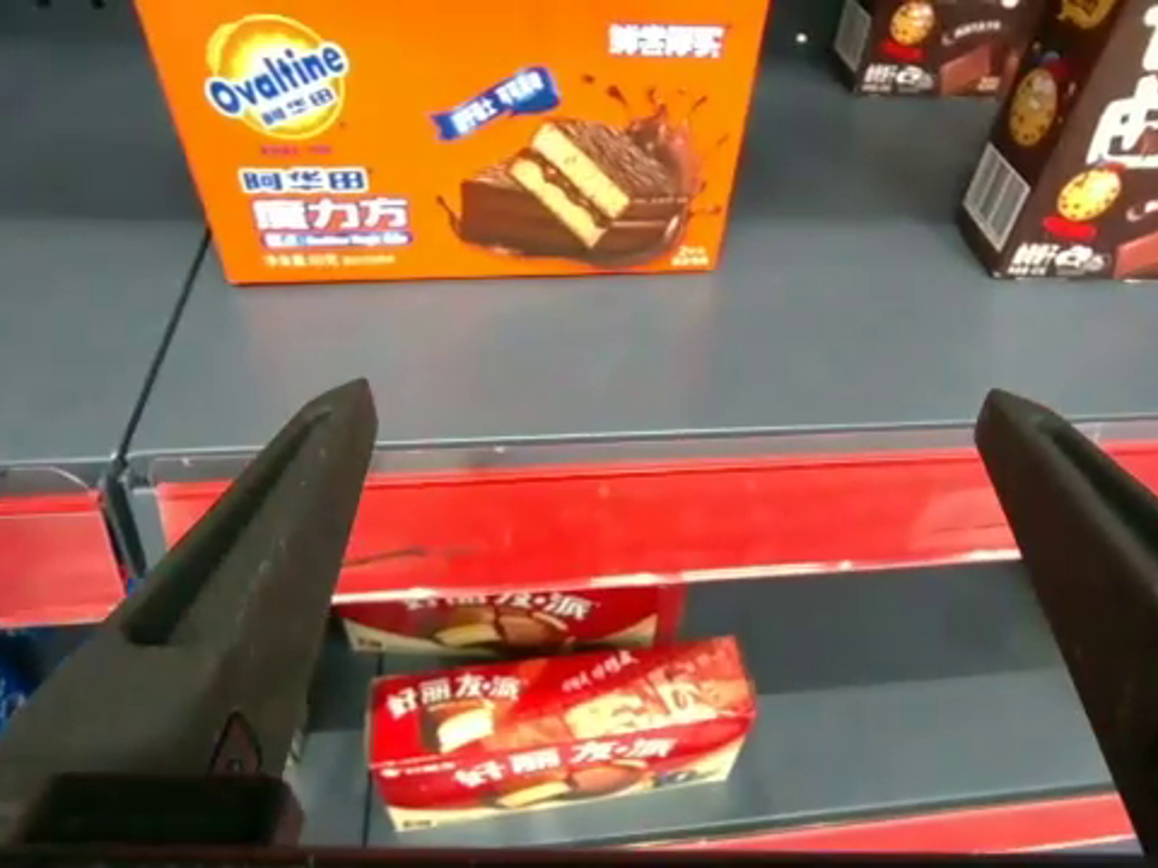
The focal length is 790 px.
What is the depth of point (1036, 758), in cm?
59.7
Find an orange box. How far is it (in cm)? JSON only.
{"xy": [433, 141], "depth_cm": 24.7}
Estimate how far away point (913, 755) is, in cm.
59.1
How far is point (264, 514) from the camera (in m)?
0.091
